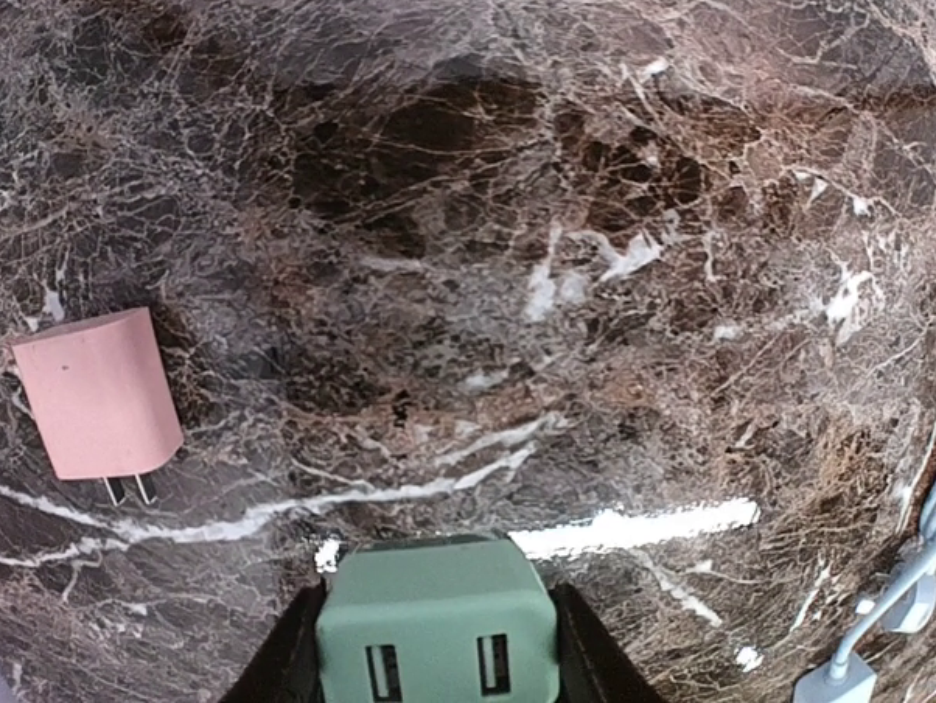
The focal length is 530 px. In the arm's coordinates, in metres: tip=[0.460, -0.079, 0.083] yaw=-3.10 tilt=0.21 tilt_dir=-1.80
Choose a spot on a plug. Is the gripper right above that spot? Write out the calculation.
Plug: pixel (94, 372)
Going straight down, the gripper lands at: (444, 614)
Error right in the image ≈ -0.087 m
Error up in the image ≈ 0.040 m
Image right, in the arm's axes = (cos(yaw), sin(yaw)) = (cos(-3.10), sin(-3.10)) = (-0.999, -0.042)
Image up, in the arm's axes = (-sin(yaw), cos(yaw)) = (0.042, -0.999)
Move = error right × image right + error up × image up = -0.087 × (-0.999, -0.042) + 0.040 × (0.042, -0.999) = (0.089, -0.036) m
New position = tip + move = (0.460, -0.079) + (0.089, -0.036) = (0.549, -0.115) m
Length of the move = √(0.089² + (-0.036)²) = 0.096 m
Lined up (within 0.02 m)? 0.096 ≥ 0.02, so no
